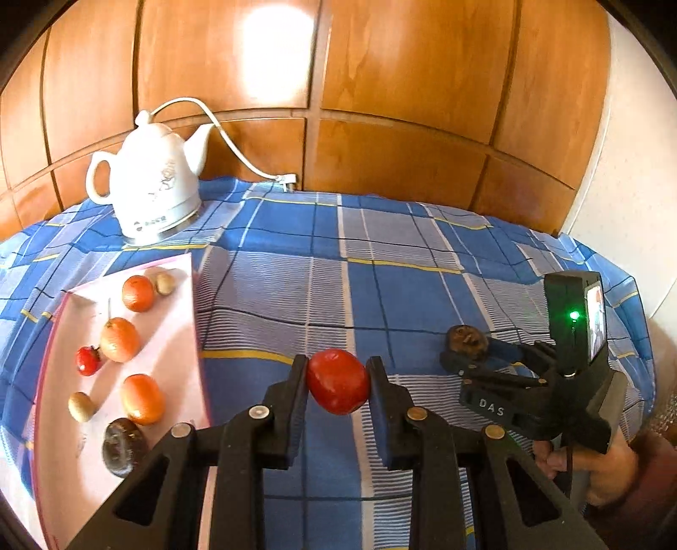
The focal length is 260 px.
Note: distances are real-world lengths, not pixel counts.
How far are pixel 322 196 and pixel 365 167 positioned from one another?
0.110 metres

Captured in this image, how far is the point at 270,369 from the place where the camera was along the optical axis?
191 millimetres

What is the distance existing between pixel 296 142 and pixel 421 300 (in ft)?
1.207

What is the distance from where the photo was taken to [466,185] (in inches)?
19.44

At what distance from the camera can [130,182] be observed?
0.246m

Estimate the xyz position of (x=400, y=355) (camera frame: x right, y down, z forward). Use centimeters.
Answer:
(5.9, 5.6, 23.0)

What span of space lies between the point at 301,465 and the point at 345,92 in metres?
0.523

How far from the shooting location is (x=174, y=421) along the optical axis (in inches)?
5.91

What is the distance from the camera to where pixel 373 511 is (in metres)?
0.125

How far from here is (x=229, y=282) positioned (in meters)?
0.262

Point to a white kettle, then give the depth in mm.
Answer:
(154,191), 269 mm

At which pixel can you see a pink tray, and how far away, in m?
(177, 339), 0.204 m

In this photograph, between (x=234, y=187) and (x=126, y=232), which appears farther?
(x=234, y=187)

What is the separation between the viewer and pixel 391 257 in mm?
343

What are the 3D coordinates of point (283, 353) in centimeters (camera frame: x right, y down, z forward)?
(-4.4, 4.9, 21.2)

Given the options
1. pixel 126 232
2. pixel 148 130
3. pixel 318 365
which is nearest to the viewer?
pixel 318 365

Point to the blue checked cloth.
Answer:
[423,271]

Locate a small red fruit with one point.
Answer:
(88, 360)

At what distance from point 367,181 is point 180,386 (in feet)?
1.571

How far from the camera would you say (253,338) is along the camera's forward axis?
21.3cm

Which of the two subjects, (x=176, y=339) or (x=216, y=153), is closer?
(x=176, y=339)
